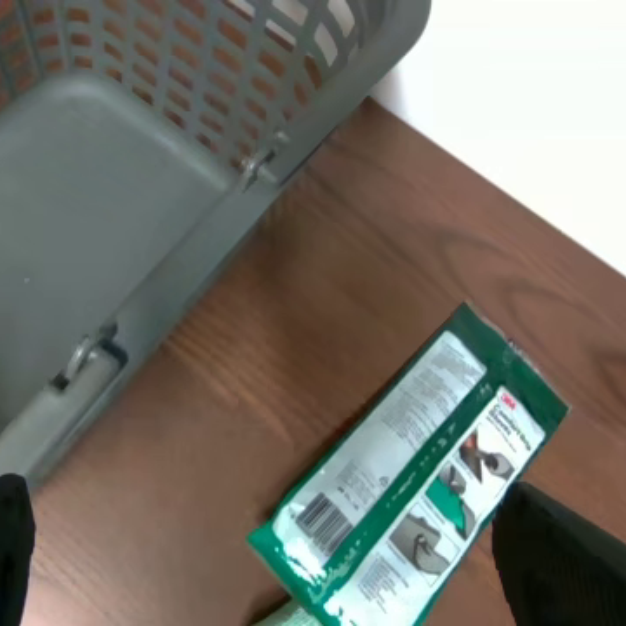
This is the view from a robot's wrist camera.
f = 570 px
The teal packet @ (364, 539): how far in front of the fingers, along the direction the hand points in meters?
0.235
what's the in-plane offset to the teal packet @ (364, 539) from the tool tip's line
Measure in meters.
right by 0.071 / down by 0.267
